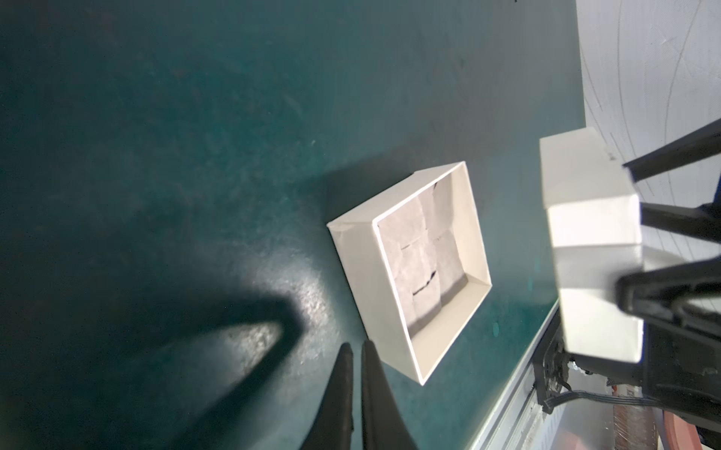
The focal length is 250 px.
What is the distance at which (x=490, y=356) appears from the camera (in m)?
0.21

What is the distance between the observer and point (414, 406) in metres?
0.15

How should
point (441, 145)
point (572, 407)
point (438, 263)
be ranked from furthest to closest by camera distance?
point (572, 407) > point (441, 145) > point (438, 263)

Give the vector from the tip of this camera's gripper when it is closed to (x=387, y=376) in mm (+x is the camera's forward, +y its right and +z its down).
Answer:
(42, 17, 31)

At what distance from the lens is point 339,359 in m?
0.09

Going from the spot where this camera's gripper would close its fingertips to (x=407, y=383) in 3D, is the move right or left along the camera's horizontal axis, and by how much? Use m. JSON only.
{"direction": "right", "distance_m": 0.030}

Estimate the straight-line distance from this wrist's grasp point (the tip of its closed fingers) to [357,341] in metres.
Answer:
0.03

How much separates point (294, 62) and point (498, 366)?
26.5 centimetres

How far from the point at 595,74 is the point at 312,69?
0.60 meters

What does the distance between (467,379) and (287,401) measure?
0.15 m

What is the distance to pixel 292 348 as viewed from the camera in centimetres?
10.3

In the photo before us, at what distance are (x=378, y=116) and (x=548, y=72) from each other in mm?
324

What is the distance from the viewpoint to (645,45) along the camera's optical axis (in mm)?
412

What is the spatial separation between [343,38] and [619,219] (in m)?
0.13

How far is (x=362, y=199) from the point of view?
12.7cm

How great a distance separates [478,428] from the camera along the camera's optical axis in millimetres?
198

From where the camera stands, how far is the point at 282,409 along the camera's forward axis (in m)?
0.10

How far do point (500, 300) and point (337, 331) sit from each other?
0.580 feet

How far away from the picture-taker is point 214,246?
8.6 centimetres

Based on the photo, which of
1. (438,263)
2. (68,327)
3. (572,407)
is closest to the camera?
(68,327)

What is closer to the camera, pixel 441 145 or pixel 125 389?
pixel 125 389

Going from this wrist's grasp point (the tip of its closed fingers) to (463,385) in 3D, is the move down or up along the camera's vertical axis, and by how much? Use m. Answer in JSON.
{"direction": "down", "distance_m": 0.066}

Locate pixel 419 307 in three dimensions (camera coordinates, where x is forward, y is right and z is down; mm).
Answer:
(128, 32, 43)

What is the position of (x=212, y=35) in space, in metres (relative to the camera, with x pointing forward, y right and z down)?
(0.087, -0.050, -0.059)

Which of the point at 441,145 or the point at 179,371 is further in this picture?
the point at 441,145

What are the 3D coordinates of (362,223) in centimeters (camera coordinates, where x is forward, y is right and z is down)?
(9.3, 0.2, 0.2)

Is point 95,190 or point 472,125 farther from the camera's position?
point 472,125
